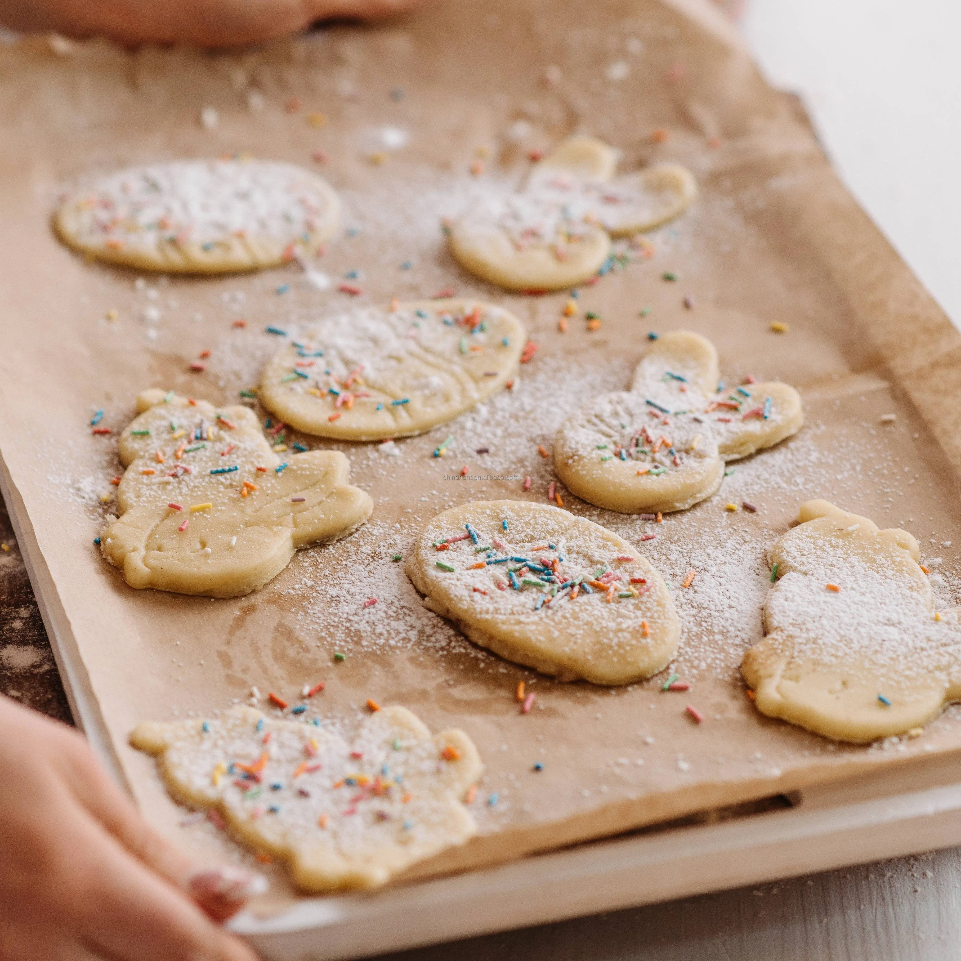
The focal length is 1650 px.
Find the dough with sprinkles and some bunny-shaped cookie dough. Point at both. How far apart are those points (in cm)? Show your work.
Dough with sprinkles: at (324, 790), depth ≈ 34.9 cm
Bunny-shaped cookie dough: at (220, 500), depth ≈ 41.6 cm
Difference in the image plane ≈ 6.9 cm
Depth difference = 41.6 − 34.9 = 6.7 cm
Total distance = √(difference in the image plane² + depth difference²) = √(6.9² + 6.7²) = 9.6 cm
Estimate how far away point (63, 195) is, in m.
0.540
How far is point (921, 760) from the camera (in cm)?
35.6
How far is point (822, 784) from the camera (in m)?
0.351
